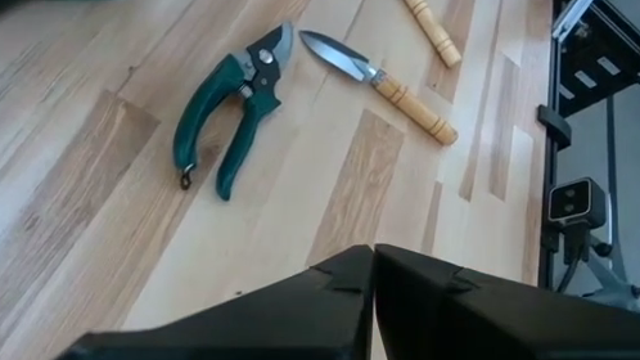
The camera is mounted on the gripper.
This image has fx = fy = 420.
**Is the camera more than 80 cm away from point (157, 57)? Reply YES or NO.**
NO.

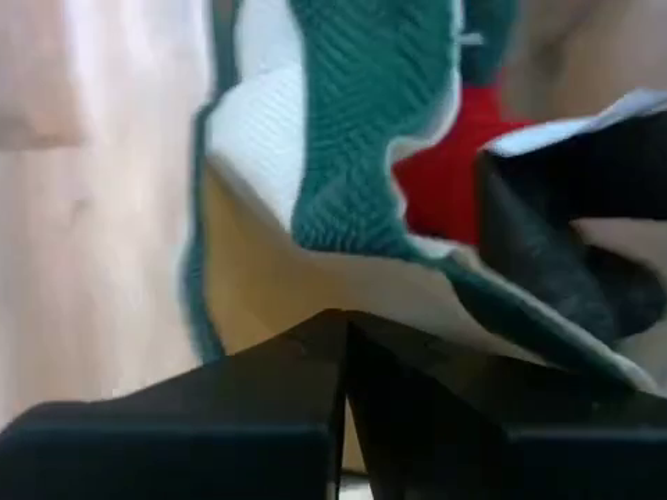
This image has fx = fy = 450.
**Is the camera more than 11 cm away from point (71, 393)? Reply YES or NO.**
YES.

